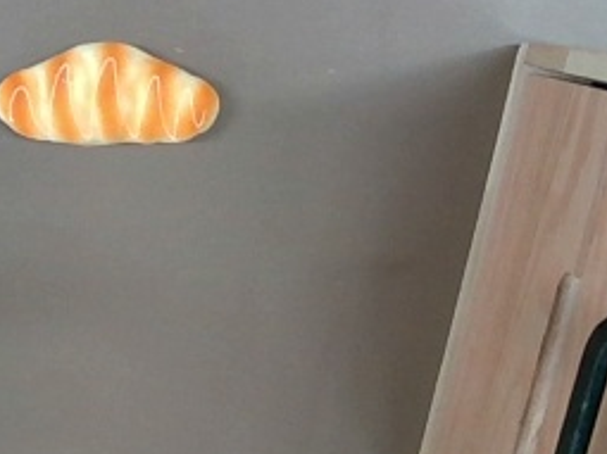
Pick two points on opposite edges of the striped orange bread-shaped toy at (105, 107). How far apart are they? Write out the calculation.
Real size ≈ 6.0 cm
Endpoints: (105, 43), (105, 143)
Size in pixels = 143 - 43 = 100 px
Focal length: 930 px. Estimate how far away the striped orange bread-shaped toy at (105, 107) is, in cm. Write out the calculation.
Depth = focal length * real size / size in pixels = 930 * 6.0 / 100 = 55.8 cm
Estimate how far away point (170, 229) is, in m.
0.604
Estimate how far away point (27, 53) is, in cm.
58.1
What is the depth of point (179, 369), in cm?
62.3
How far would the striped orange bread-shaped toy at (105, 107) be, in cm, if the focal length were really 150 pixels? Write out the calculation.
Depth = focal length * real size / size in pixels = 150 * 6.0 / 100 = 9.0 cm
